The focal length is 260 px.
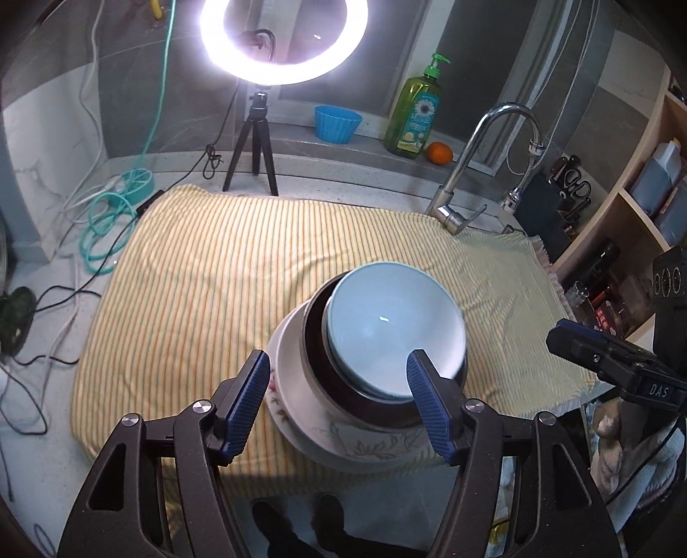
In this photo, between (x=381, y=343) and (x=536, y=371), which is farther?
(x=536, y=371)

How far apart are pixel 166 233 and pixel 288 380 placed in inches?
10.98

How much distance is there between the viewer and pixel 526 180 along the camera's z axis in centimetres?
42.7

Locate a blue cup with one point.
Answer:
(337, 122)

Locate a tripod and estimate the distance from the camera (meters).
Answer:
[258,142], 0.416 meters

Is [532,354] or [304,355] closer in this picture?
[304,355]

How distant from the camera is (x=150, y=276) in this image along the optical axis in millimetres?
269

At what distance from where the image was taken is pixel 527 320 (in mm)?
383

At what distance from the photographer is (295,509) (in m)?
0.722

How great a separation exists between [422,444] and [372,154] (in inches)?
21.05

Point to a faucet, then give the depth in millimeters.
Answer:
(457, 169), 412 millimeters

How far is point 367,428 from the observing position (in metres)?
0.152

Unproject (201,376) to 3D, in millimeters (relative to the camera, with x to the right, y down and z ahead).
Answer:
(-135, 90, 222)

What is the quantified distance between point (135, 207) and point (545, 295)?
843mm

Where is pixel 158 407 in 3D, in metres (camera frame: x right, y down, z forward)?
(-0.174, 0.118, 0.191)

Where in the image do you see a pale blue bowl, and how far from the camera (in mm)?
[393,331], 180 mm

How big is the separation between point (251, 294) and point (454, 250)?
1.150ft

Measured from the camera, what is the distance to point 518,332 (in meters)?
0.362

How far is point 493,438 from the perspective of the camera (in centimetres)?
5.7

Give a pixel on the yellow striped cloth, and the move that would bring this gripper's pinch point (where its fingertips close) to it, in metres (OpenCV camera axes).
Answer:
[206,266], offset (-0.166, -0.058, 0.171)

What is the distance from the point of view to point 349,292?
18.2 centimetres

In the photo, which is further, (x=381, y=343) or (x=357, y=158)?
(x=357, y=158)
